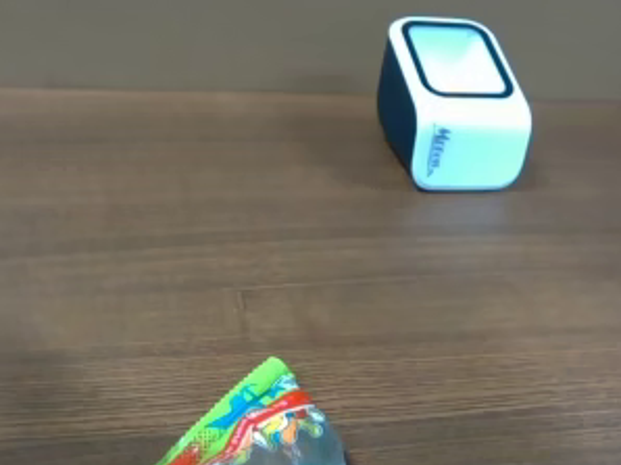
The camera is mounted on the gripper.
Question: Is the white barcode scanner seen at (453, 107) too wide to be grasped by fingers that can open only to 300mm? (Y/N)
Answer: N

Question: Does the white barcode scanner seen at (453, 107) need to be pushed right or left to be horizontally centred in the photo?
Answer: left

